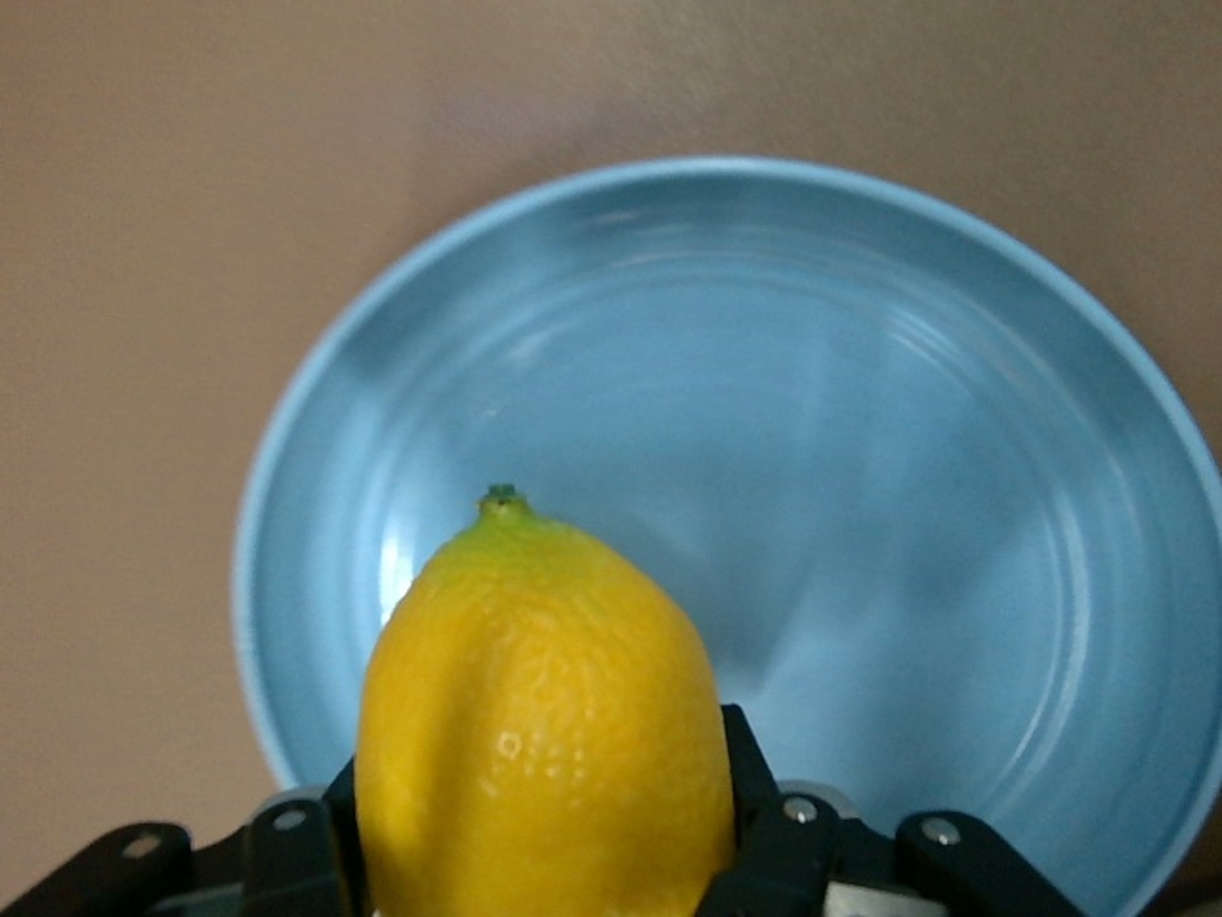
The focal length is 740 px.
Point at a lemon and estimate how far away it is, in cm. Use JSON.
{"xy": [545, 765], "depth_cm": 9.7}
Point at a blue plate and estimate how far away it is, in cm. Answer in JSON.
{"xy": [923, 495], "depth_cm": 15.0}
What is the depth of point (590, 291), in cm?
14.3
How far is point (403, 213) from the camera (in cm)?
15.9
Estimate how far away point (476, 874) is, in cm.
9.7
